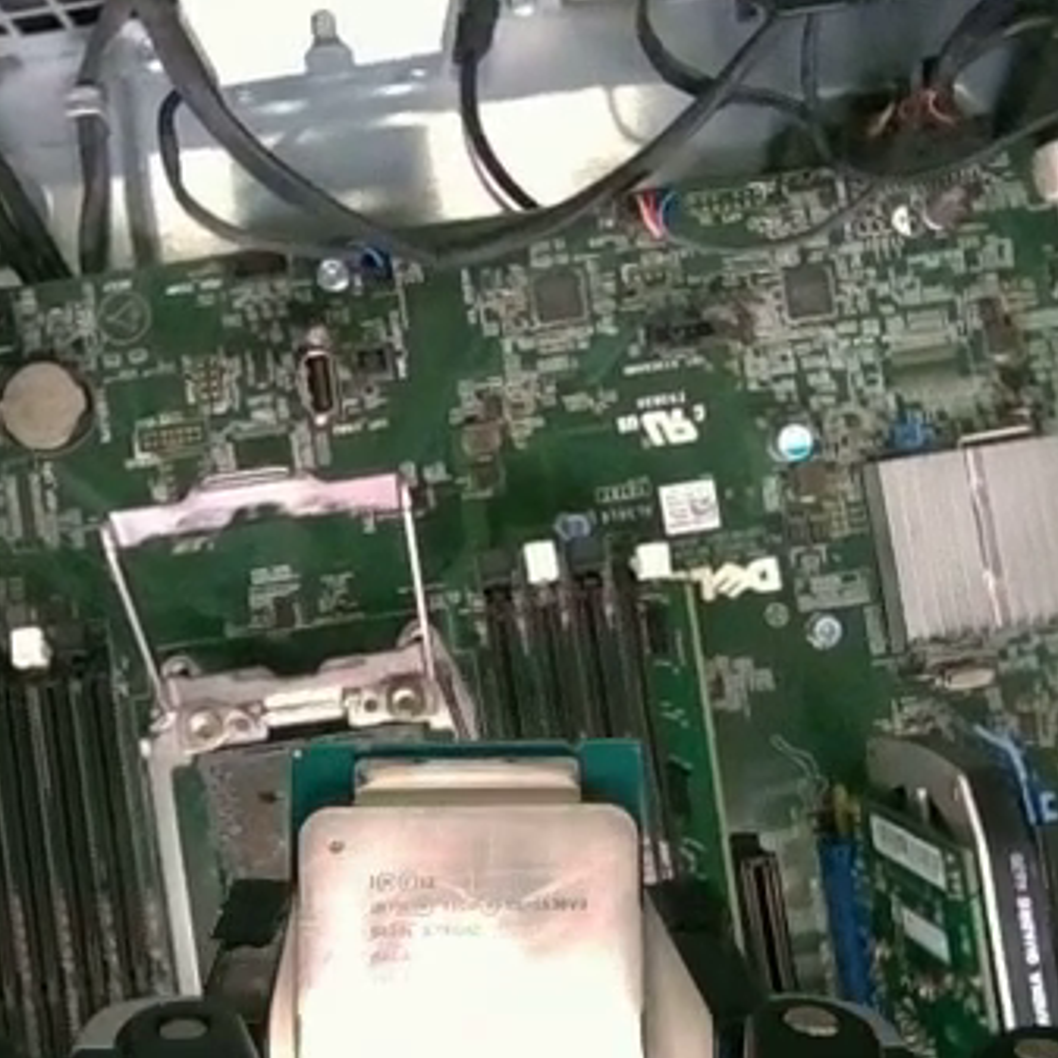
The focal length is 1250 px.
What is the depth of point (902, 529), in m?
0.278
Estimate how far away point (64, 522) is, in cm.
29.1
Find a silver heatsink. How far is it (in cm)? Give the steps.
Location: (981, 529)
Edge pixels: (966, 446), (997, 629)
Size in pixels = √((997 - 966)² + (629 - 446)²) = 186 px
Real size ≈ 4.1 cm
Distance from the camera = focal length × real size / size in pixels = 1250 × 4.1 / 186 = 27.6 cm
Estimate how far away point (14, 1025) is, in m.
0.281
